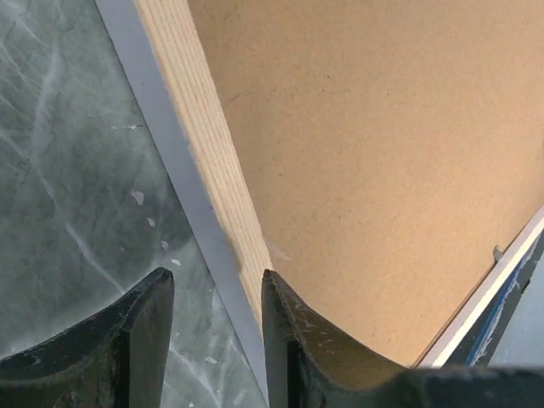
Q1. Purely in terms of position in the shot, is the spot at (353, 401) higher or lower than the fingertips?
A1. Lower

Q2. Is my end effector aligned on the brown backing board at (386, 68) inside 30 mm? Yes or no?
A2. No

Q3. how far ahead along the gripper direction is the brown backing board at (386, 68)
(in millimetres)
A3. Roughly 99 mm

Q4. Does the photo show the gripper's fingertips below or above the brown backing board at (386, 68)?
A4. Below

